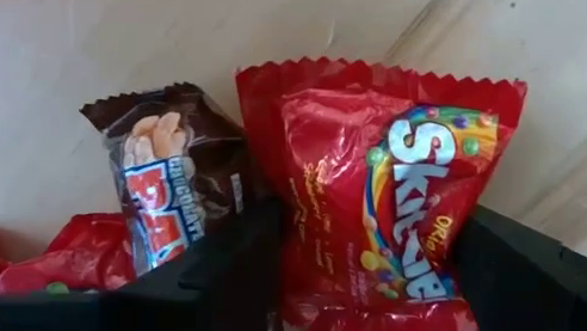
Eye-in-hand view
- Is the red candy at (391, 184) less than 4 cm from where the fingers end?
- Yes
